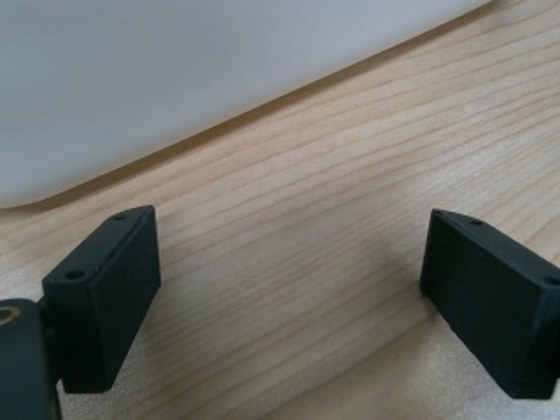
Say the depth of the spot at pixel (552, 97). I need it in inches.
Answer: roughly 5.7 in
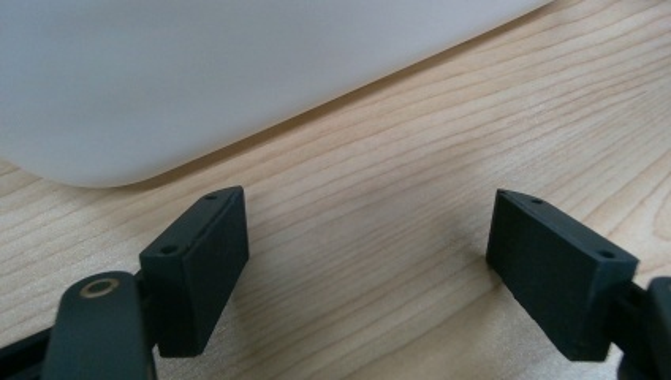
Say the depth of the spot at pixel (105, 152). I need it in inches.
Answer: roughly 3.6 in
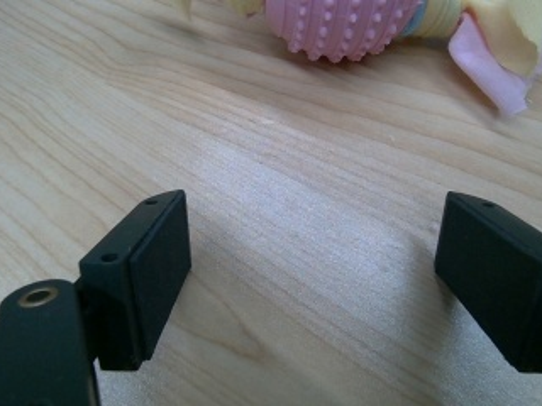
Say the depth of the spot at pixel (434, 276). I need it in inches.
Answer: roughly 4.0 in
